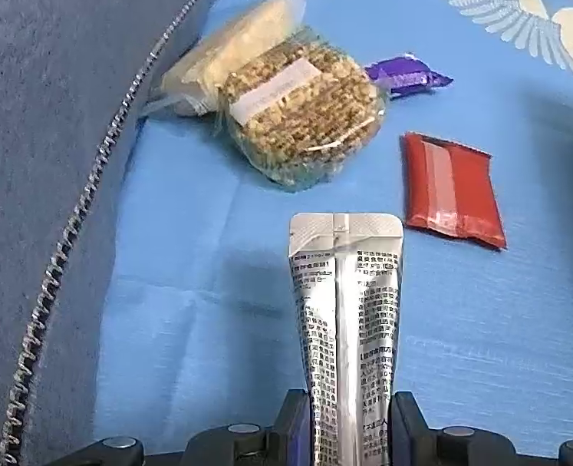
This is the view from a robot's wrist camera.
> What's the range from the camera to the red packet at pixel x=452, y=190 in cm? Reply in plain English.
Approximately 30.3 cm.
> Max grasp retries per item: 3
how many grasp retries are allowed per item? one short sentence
Up to 3 grasp retries are allowed per item.
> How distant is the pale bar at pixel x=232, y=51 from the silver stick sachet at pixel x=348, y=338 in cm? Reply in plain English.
Best guess: 20.7 cm.
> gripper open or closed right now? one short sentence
The gripper looks closed around an item between its fingers.
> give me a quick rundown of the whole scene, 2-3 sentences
Several small packaged items are on a blue cloth: a pale yellow pack, a round grainy cake in clear wrap, a purple wrapper and a red packet. A silver stick sachet with printed text sits between the black gripper fingers at the bottom. Grey-blue fabric with a metallic toothed trim runs down the left side.
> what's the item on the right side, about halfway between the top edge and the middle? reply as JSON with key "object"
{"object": "red packet"}
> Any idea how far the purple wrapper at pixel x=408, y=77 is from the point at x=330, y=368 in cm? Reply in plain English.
About 25.0 cm.
